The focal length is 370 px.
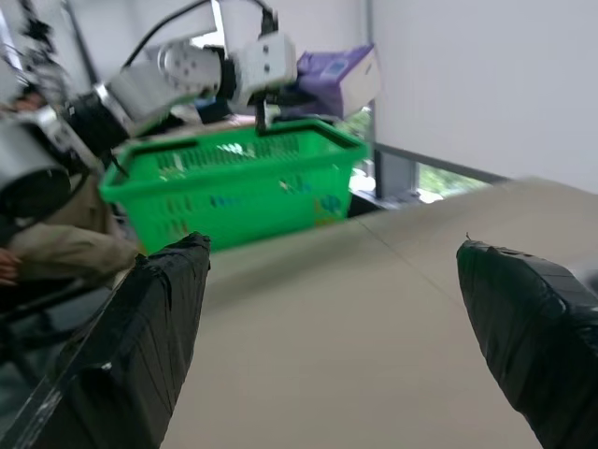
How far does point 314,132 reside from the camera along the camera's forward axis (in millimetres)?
768

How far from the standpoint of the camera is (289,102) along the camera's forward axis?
15.54 inches

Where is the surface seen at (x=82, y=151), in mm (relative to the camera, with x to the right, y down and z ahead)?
(-198, -69, 343)

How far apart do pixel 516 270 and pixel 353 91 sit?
1.085 ft

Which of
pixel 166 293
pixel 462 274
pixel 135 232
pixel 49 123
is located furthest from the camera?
pixel 135 232

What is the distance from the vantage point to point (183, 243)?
93 mm

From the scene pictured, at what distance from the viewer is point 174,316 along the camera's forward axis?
74 millimetres

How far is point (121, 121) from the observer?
1.137 ft

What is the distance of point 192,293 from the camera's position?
0.09 metres

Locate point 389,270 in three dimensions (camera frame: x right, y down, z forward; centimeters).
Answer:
(11.5, 5.6, 44.7)

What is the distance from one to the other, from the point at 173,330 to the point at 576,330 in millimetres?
71

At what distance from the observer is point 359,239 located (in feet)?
1.71

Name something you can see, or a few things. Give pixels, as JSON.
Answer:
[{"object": "basket", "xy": [243, 182]}]

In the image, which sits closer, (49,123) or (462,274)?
(462,274)

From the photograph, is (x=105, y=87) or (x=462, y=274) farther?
(x=105, y=87)

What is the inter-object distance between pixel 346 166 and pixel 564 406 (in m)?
0.54

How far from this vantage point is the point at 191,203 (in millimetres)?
544

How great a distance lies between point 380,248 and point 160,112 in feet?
1.04
